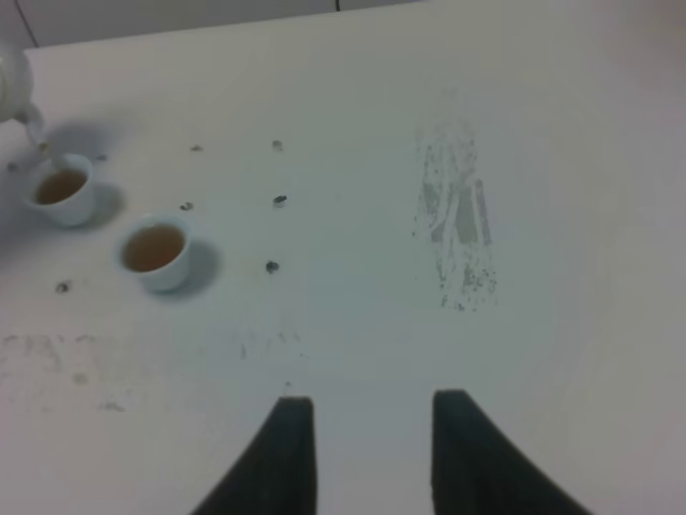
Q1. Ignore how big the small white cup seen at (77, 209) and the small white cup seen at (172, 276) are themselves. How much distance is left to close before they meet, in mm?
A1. 74mm

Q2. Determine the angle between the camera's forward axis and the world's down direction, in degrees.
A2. 40°

